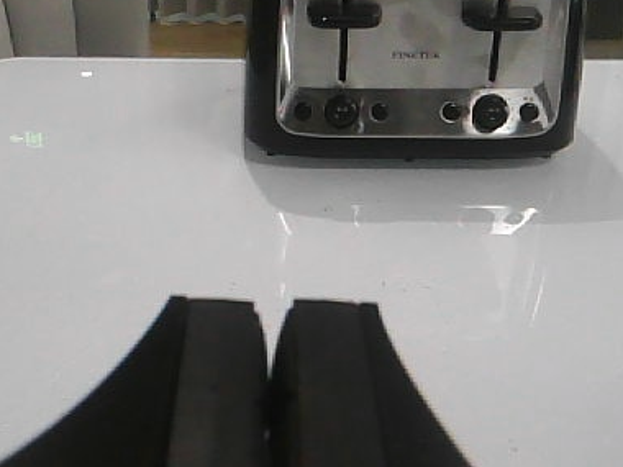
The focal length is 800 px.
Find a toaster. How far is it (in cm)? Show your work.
Pixel: (415, 30)
Edge pixels: (248, 28), (580, 35)
Size in pixels = √((580 - 248)² + (35 - 28)²) = 332 px
Real size ≈ 25.2 cm
Distance from the camera = focal length × real size / size in pixels = 800 × 25.2 / 332 = 60.7 cm
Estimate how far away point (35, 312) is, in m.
0.460
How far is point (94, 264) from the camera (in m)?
0.508
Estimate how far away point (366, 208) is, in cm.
58.0
